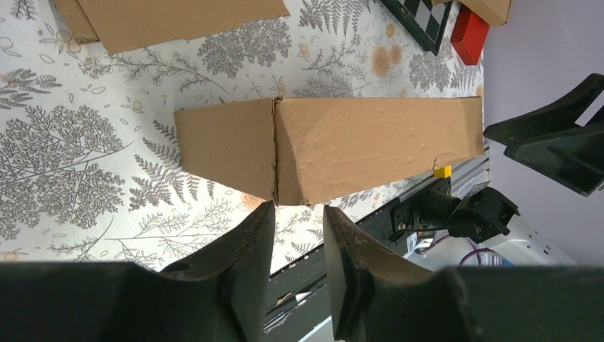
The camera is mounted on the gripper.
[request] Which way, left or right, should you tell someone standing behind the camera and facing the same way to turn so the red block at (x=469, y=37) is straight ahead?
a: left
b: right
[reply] b: right
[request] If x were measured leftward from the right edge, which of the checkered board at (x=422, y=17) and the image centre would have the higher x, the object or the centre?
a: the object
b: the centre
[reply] b: the centre
